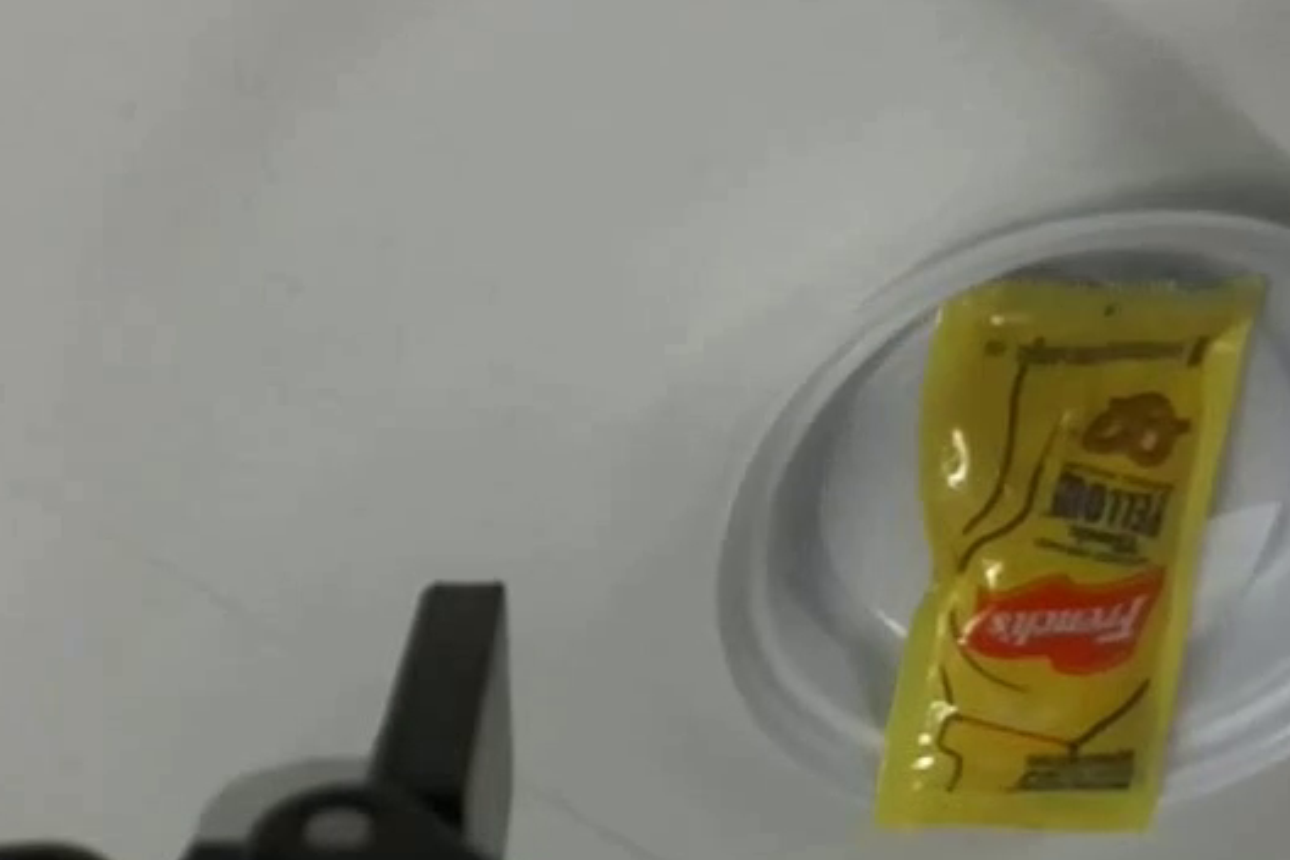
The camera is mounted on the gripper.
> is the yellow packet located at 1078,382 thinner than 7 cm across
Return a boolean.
True
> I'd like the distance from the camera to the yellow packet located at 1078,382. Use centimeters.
21.0 cm.
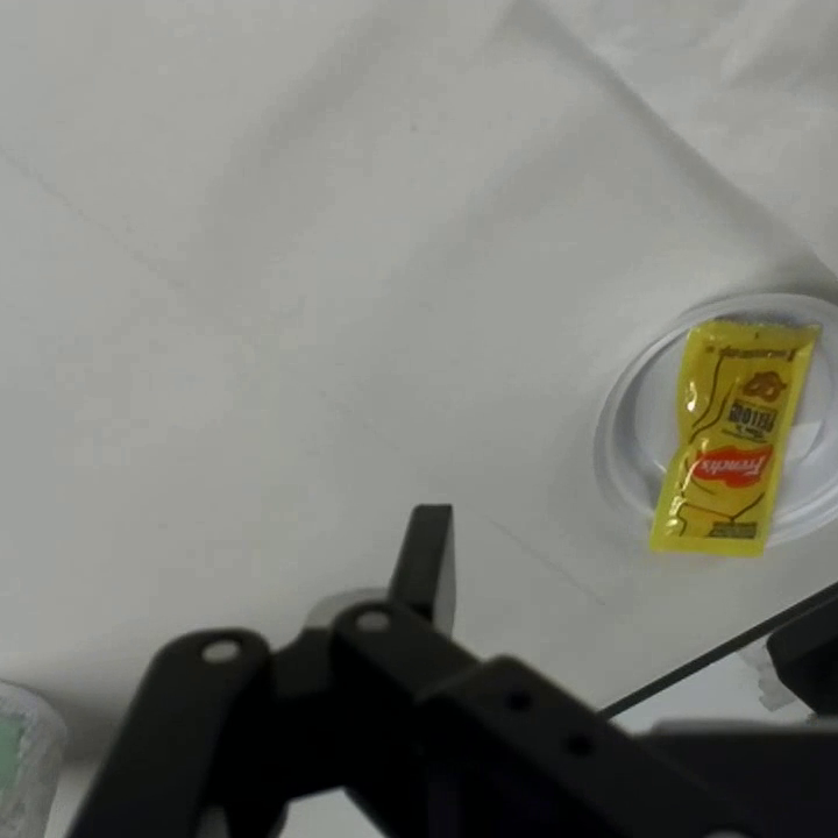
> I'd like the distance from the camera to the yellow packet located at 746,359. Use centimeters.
24.7 cm.
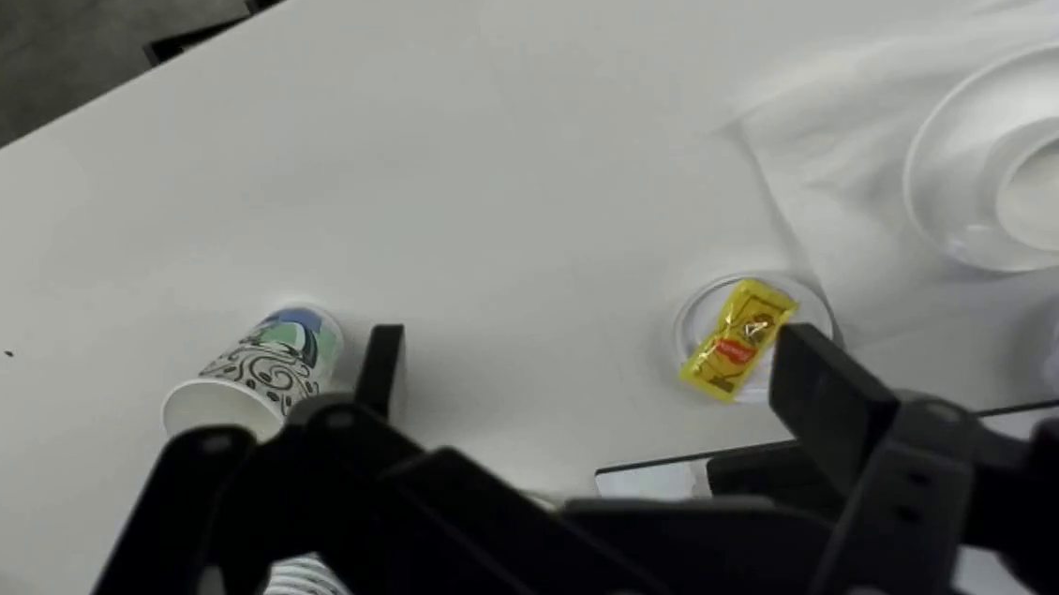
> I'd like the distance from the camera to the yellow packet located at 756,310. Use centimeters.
41.8 cm.
